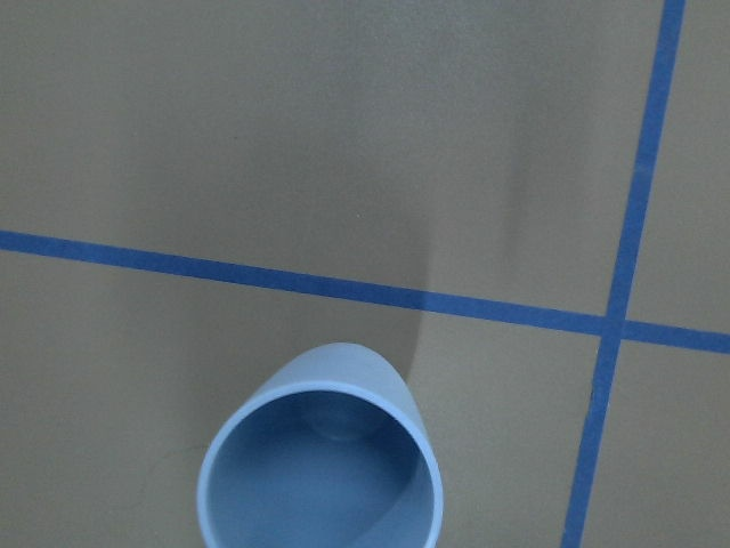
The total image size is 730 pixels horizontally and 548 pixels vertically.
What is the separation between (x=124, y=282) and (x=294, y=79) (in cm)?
13.5

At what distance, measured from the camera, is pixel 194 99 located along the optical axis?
26.1 cm

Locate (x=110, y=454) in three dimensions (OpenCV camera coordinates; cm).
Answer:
(-13.8, 9.9, 28.4)

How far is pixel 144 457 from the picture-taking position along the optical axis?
0.284m

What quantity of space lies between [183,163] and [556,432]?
0.236 metres

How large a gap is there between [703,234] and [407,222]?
0.146 metres

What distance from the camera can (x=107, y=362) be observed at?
278 millimetres

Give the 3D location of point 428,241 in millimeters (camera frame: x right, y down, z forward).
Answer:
(32, -15, 265)

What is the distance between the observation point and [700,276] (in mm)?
262

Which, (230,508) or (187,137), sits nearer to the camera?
(230,508)

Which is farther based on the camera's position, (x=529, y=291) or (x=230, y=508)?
(x=529, y=291)

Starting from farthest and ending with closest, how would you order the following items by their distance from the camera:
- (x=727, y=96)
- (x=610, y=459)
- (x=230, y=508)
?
(x=610, y=459) > (x=727, y=96) > (x=230, y=508)

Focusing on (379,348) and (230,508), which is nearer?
(230,508)

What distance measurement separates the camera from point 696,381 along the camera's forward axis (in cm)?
26.8

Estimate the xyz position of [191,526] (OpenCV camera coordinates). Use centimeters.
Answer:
(-9.5, 13.9, 28.7)

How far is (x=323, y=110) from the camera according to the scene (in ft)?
0.851

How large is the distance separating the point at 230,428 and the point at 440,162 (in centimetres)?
16.1

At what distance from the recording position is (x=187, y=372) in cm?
27.7

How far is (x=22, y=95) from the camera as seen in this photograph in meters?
0.264

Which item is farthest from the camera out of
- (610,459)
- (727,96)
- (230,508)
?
(610,459)

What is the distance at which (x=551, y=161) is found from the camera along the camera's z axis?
25.8 cm

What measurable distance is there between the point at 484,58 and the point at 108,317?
23.1cm

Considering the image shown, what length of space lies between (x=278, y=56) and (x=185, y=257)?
0.111m
